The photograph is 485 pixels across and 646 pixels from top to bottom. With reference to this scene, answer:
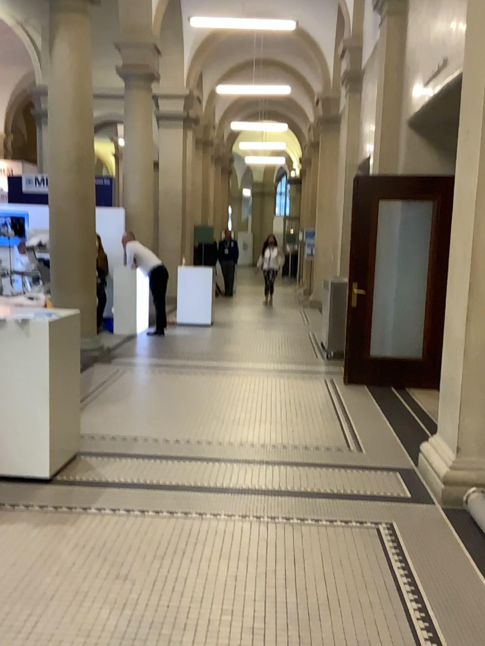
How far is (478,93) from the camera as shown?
4.27 metres

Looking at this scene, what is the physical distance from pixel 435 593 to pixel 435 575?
0.55 feet

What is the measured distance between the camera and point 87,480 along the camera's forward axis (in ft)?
14.4

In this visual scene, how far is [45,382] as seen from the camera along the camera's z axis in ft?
14.5

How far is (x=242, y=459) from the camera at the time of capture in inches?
188

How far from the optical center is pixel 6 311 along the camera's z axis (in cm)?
453

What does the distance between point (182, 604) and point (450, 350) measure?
241cm

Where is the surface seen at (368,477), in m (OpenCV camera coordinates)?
(0.78, 0.95, 4.59)

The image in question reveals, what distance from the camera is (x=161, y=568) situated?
327 cm

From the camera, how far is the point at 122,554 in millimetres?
3399

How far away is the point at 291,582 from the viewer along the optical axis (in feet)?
10.4

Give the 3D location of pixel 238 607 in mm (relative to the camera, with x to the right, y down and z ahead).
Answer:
(-15, 1135, 2951)

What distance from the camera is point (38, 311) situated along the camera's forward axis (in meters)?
4.54

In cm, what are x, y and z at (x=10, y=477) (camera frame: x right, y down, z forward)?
(-139, 92, 444)
